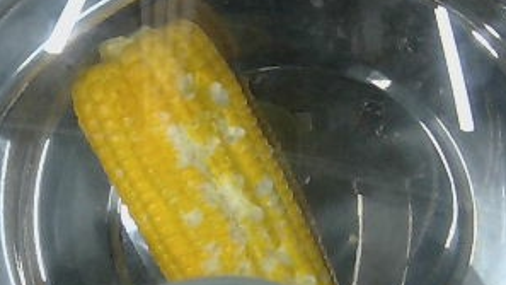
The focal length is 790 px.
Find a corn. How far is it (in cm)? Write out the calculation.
Position in the image: (169, 123)
Endpoints: (136, 223), (274, 151)
Size in pixels = sqrt((274 - 136)**2 + (223 - 151)**2) = 156 px
Real size ~ 4.9 cm
Depth = focal length * real size / size in pixels = 790 * 4.9 / 156 = 24.8 cm
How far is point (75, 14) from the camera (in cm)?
21.8
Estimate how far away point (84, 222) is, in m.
0.260
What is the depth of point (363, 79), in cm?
25.1
